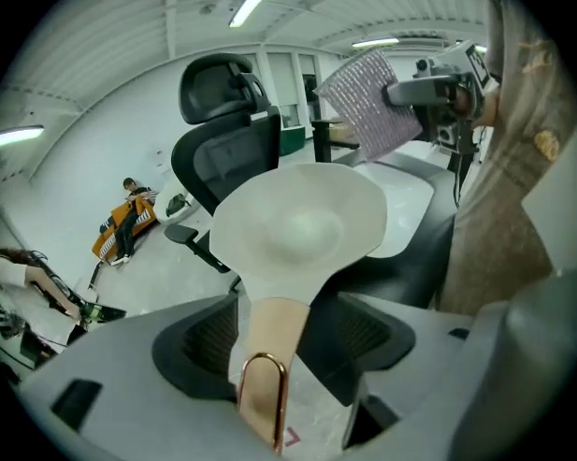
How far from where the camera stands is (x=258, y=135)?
1.434 feet

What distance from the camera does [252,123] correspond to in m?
0.335

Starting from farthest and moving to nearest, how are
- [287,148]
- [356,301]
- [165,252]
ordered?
1. [287,148]
2. [165,252]
3. [356,301]

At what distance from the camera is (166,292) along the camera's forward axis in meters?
1.153

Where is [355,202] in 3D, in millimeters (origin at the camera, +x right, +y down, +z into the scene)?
(129, -53, 251)

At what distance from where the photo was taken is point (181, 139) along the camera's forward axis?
22.2 cm

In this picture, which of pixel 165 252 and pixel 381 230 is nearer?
pixel 381 230

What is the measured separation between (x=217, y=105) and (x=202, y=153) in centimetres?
14.5

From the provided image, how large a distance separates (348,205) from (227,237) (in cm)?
23.4

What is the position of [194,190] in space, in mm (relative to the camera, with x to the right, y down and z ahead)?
(-236, -99, 305)

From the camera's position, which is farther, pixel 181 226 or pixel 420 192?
pixel 181 226

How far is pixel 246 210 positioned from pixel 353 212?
21.8 cm

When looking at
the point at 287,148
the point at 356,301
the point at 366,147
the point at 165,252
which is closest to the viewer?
the point at 356,301

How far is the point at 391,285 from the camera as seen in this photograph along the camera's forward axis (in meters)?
0.191

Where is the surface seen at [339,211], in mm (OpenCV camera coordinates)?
(105, -38, 277)

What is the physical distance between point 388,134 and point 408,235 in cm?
21.7

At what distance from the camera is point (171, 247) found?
160.6cm

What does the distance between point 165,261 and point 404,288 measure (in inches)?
85.38

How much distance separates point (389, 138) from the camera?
0.436 feet

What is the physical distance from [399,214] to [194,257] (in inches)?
70.64

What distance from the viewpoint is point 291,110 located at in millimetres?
3252

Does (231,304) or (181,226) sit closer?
(231,304)

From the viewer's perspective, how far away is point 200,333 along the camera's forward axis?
5.0 cm
